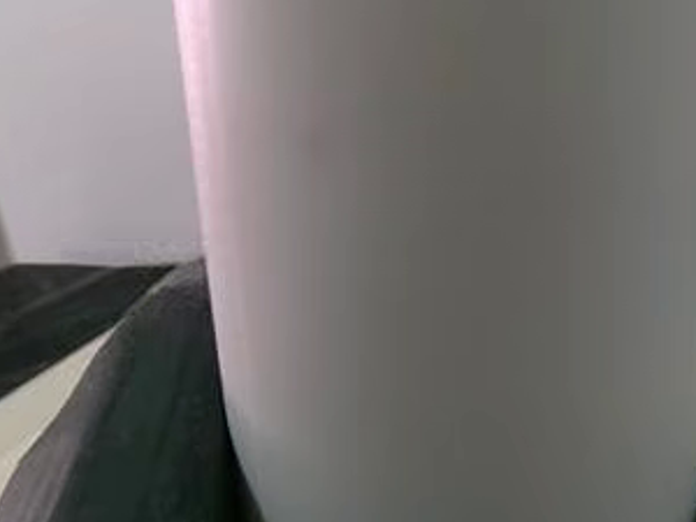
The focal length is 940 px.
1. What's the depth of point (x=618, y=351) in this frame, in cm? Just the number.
5.6
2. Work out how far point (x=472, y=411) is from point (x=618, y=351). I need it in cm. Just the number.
0.9
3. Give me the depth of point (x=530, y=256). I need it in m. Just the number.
0.054
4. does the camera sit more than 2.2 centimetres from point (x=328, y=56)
yes
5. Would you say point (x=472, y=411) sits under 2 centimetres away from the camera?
no
